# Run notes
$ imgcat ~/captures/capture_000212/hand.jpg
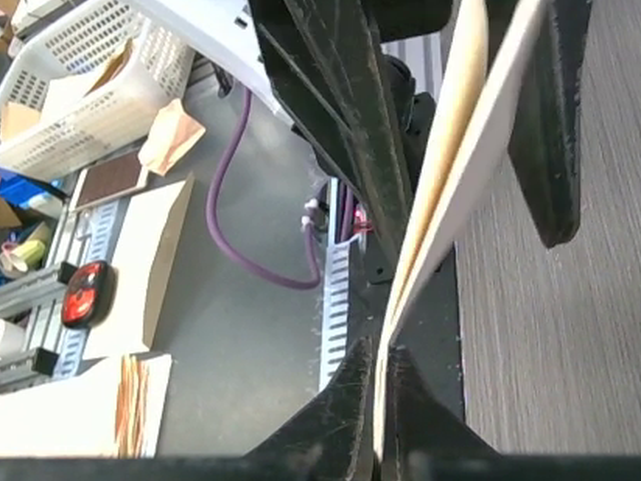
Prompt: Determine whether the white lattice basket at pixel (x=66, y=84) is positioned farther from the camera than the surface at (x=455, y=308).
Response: Yep

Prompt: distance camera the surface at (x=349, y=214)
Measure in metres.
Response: 0.591 m

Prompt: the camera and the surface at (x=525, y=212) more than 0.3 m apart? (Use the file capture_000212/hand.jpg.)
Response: Yep

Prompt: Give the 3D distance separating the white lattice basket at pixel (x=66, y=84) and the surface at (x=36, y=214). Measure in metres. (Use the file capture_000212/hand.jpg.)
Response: 1.814 m

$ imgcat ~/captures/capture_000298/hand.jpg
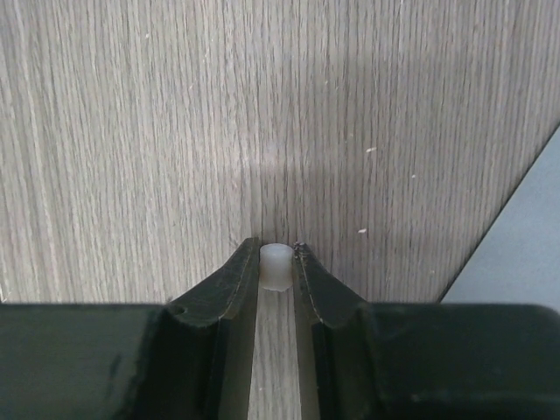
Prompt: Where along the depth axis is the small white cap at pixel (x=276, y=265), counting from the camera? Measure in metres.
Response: 0.143 m

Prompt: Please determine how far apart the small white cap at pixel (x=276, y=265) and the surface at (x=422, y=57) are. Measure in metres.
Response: 0.102 m

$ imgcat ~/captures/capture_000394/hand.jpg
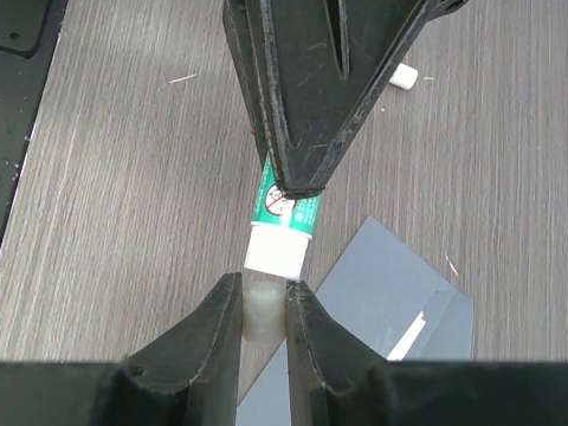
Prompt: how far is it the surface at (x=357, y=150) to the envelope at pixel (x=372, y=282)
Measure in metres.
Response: 0.120 m

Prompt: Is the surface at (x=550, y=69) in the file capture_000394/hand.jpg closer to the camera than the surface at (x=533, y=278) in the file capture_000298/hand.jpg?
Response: Nope

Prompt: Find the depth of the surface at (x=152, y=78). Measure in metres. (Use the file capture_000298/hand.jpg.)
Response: 0.141 m

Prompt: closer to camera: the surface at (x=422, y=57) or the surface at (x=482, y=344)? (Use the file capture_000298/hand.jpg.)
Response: The surface at (x=482, y=344)

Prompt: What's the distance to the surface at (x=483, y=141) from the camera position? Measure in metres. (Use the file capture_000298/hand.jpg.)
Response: 0.139 m

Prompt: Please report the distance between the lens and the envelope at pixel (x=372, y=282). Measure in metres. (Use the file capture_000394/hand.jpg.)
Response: 0.403 m

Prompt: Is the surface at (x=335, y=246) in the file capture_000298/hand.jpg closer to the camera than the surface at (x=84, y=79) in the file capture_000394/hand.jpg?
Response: Yep

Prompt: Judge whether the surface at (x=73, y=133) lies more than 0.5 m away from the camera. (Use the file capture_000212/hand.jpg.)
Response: Yep

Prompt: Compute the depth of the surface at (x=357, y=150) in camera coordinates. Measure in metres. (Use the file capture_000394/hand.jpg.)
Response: 0.428 m

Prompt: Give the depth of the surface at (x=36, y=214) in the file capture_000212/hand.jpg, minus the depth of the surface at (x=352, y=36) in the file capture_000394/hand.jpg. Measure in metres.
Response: 2.548 m

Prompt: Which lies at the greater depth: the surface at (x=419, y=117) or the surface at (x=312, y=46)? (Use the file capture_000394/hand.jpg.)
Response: The surface at (x=419, y=117)

